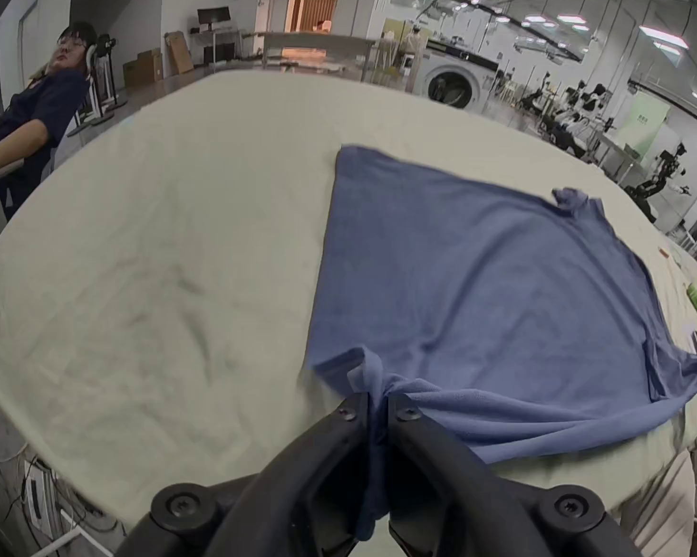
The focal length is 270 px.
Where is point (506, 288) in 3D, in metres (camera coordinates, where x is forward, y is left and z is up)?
(0.278, -0.184, -0.012)

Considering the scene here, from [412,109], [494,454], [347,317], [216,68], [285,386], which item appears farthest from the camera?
[216,68]

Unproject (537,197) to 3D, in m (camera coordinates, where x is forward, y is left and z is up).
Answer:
(0.417, -0.361, 0.160)

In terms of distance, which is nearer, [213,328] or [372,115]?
[213,328]

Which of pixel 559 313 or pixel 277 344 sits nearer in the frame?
pixel 277 344

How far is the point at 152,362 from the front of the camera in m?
0.169

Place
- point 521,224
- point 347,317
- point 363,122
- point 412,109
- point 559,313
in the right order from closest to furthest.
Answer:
point 347,317 < point 559,313 < point 521,224 < point 363,122 < point 412,109

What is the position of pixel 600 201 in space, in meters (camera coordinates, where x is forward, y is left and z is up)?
(0.437, -0.602, 0.193)

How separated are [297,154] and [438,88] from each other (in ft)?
6.462

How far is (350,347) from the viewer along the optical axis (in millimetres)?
207

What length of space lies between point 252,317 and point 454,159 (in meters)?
0.470

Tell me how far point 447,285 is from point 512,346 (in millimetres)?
94

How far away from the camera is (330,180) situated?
13.68 inches

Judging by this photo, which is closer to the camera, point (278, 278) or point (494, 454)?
point (494, 454)

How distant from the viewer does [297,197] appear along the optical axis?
0.313m

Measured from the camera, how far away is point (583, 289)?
30.0 cm

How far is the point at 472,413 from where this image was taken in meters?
0.140

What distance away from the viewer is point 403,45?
15.061 feet

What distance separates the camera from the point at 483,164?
486 millimetres

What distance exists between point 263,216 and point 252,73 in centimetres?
87.9

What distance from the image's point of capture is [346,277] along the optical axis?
0.819 feet

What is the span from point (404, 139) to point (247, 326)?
1.524ft

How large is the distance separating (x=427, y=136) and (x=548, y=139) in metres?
5.176
